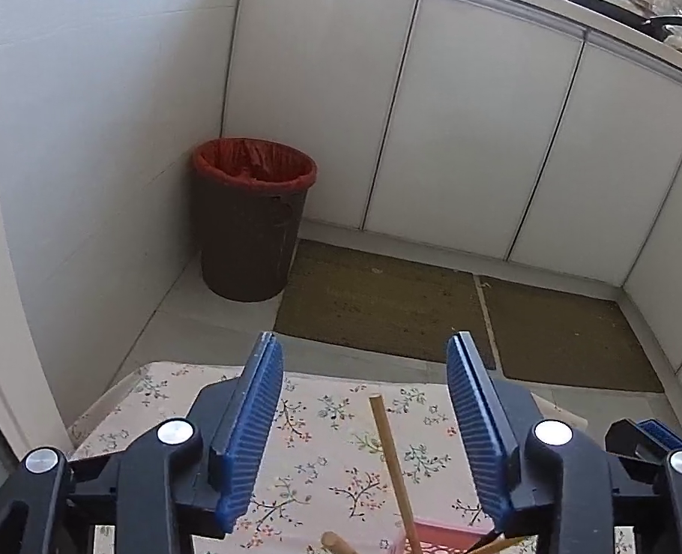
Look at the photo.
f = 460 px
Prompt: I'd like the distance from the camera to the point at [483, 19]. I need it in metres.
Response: 0.86 m

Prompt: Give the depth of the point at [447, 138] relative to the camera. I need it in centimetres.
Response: 103 cm

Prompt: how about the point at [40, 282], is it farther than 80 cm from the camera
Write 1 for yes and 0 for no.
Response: 0

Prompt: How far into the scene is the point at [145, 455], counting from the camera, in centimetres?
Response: 8 cm

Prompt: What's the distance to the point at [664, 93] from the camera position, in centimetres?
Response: 87 cm

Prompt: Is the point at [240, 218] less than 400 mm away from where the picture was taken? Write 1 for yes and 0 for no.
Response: 0

